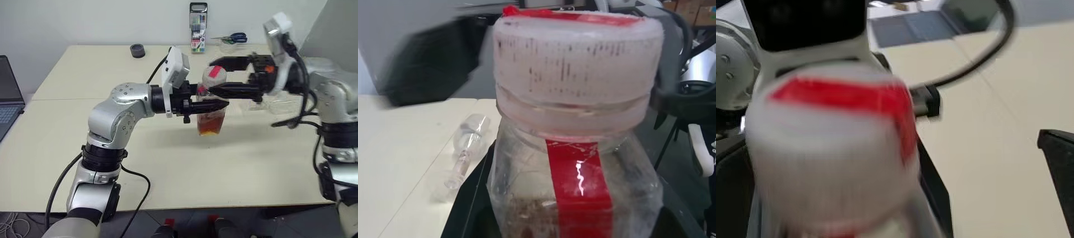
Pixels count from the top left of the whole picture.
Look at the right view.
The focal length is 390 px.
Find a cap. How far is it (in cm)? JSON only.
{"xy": [834, 121], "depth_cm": 8.3}
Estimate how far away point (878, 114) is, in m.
0.083
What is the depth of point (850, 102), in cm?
8.6
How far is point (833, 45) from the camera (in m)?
0.143
